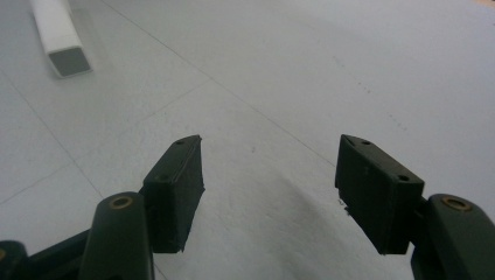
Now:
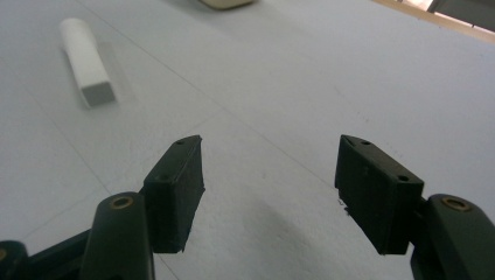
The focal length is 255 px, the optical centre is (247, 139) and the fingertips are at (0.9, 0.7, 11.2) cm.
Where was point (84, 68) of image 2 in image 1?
[52, 29]
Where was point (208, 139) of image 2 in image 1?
[192, 110]
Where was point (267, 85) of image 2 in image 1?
[260, 54]
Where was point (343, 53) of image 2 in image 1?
[344, 21]
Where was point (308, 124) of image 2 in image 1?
[304, 95]
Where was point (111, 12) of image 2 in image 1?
out of view
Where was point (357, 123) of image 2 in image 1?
[358, 94]
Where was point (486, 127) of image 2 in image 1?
out of view
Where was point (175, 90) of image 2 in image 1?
[158, 58]
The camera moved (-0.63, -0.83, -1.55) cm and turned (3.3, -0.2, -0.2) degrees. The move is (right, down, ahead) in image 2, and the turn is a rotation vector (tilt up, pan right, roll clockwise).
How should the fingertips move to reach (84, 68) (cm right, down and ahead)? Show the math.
Same point in image 1: (52, 29)
Lens distortion: small
Corrected for the turn = (52, 29) rotated by (-3.3, 0.2, 0.2) degrees = (58, 46)
Shift in x = 58 − 84 = -26 px
Pixels from centre = 58 − 247 = -189 px
Depth = (focal length × move right − pixels from centre × move ahead) / shift = (255 × (-0.63) − (-189) × (-1.55)) / (-26) = (-160.65 − 292.95) / (-26) = -453.6 / (-26) = 17.4 cm
Right of the camera ≈ -11.2 cm
Down from the camera ≈ -5.0 cm
Offset = (right, down, depth) − fingertips = (-11.2, -5.0, 17.4) − (0.9, 0.7, 11.2) = (-12.1, -5.7, 6.2) cm
Between the fingers? no
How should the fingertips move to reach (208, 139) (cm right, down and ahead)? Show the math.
Same point in image 1: (192, 110)
Lens distortion: small
Corrected for the turn = (192, 110) rotated by (-3.3, 0.2, 0.2) degrees = (193, 125)
Shift in x = 193 − 208 = -15 px
Pixels from centre = 193 − 247 = -54 px
Depth = (focal length × move right − pixels from centre × move ahead) / shift = (255 × (-0.63) − (-54) × (-1.55)) / (-15) = (-160.65 − 83.7) / (-15) = -244.35 / (-15) = 16.3 cm
Right of the camera = (x − centre x) × depth / focal length = (208 − 247) × 16.3 / 255 = -2.5 cm
Down from the camera = (y − centre y) × depth / focal length = (139 − 139) × 16.3 / 255 = 0.0 cm
Offset = (right, down, depth) − fingertips = (-2.5, 0.0, 16.3) − (0.9, 0.7, 11.2) = (-3.4, -0.7, 5.1) cm
Between the fingers? no
